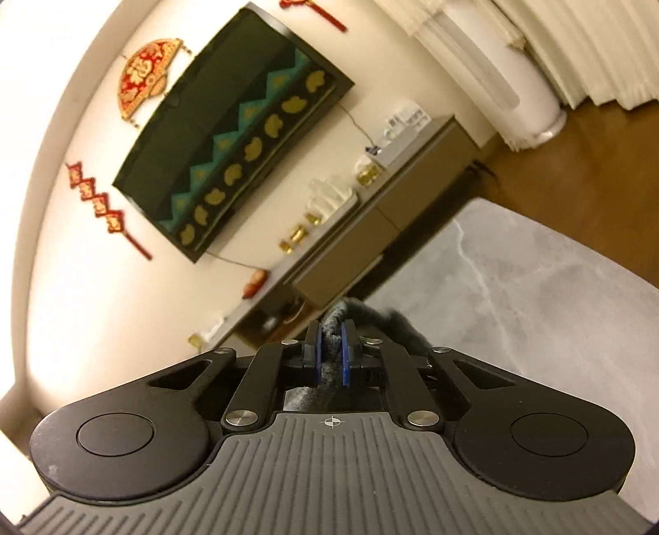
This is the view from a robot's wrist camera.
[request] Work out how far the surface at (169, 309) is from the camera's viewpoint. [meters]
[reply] 2.00
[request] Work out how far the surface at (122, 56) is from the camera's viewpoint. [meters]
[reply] 1.32
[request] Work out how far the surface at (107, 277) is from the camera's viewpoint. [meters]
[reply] 1.89
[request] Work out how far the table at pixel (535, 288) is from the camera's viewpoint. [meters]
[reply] 0.28
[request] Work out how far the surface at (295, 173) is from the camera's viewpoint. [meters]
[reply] 1.67
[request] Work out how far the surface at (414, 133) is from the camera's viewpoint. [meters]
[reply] 1.51
